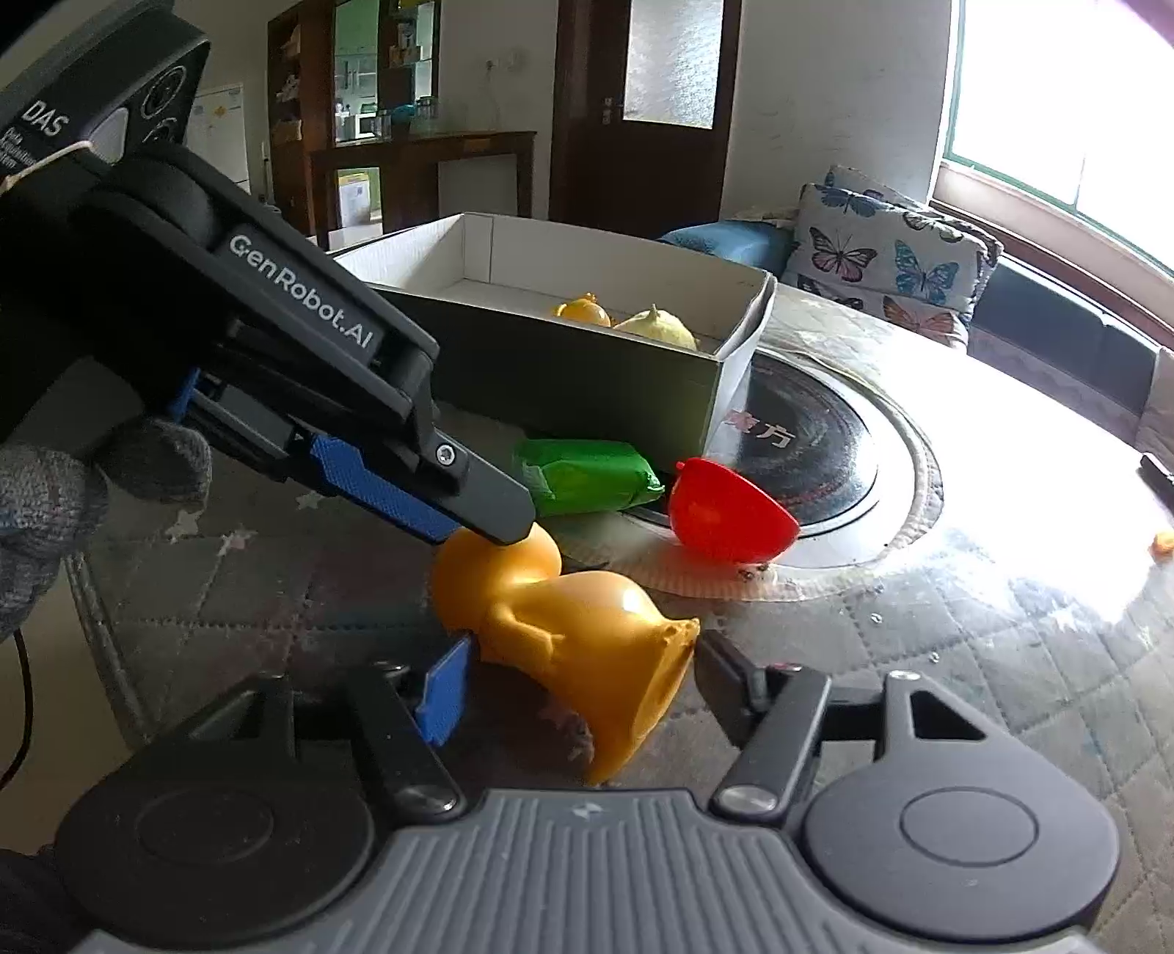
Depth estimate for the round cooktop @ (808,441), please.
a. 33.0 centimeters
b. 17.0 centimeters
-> a. 33.0 centimeters
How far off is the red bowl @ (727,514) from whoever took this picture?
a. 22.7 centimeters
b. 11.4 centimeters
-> a. 22.7 centimeters
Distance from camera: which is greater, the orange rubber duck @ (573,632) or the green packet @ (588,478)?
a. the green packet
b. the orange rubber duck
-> a. the green packet
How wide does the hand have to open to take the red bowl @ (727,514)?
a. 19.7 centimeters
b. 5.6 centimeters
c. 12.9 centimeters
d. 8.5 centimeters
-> b. 5.6 centimeters
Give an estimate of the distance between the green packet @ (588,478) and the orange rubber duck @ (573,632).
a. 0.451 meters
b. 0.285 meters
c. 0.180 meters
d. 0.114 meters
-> d. 0.114 meters
